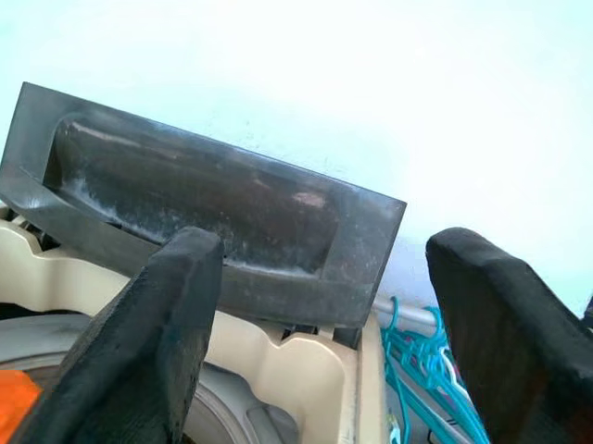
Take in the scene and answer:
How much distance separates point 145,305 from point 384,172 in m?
0.47

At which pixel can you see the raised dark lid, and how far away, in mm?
(205, 213), 374 mm

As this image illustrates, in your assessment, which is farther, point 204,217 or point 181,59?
point 181,59

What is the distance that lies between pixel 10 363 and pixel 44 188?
0.19 m

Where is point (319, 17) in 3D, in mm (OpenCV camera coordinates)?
(31, -263, 486)

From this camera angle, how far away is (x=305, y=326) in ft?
1.17

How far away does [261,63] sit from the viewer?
0.51m

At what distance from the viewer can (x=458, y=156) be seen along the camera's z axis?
488 millimetres

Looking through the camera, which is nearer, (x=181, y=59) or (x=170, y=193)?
(x=170, y=193)

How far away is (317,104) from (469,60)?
0.20 m

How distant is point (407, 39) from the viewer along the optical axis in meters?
0.48

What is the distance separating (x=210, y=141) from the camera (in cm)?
37.4

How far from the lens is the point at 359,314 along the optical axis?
33.6 cm

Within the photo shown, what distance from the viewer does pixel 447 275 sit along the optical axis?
0.09m

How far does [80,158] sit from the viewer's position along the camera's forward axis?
0.42m

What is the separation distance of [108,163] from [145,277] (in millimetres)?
394

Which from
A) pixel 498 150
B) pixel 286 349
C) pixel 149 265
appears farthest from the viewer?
pixel 498 150

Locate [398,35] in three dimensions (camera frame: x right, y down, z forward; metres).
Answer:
(0.133, -0.236, 0.479)
